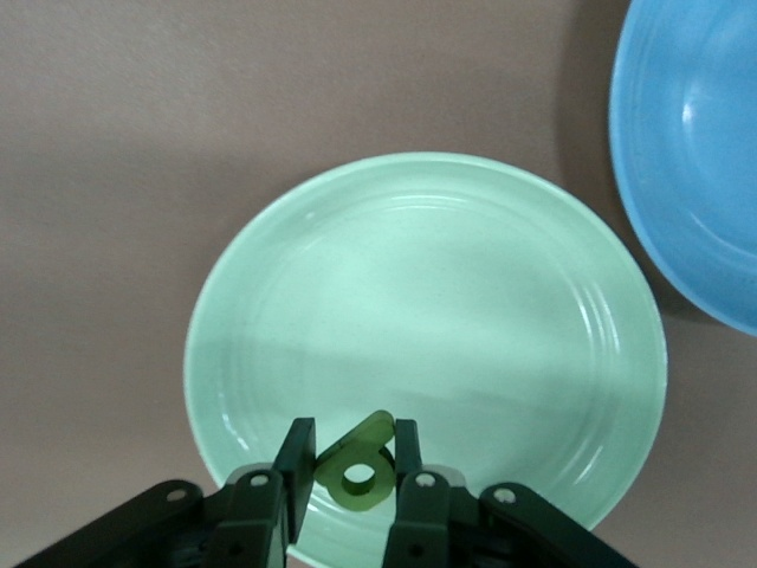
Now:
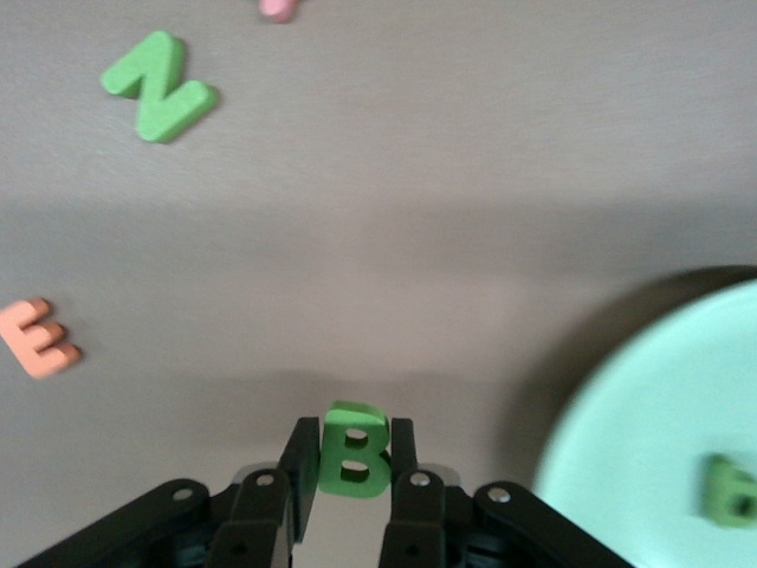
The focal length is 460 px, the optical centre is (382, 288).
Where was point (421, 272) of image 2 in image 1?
[132, 103]
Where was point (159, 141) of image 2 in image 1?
out of view
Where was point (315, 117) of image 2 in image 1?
out of view
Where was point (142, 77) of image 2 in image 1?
out of view
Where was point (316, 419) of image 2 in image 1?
on the gripper
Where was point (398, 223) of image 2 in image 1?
[112, 45]
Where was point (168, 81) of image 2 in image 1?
out of view
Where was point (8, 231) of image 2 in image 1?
out of view
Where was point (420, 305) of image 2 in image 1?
[129, 138]
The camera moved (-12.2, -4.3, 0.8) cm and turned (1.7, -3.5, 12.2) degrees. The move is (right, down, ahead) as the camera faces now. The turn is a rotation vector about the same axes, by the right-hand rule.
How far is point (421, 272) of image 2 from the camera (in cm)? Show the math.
Same point in image 1: (132, 103)
Lens distortion: small
Without the rotation = (132, 103) rotated by (-1.7, 3.5, -12.2) degrees = (139, 176)
Parallax in x = 139 - 421 = -282 px
Pixels from centre = 139 - 382 = -243 px
Depth = (focal length × move right - pixels from centre × move ahead) / parallax = (460 × (-12.2) - (-243) × 0.8) / (-282) = (-5612 - (-194.4)) / (-282) = -5417.6 / (-282) = 19.2 cm
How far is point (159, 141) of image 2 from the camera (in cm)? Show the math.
Same point in image 1: out of view, so can't triangulate
Depth by eye ≈ 17.7 cm
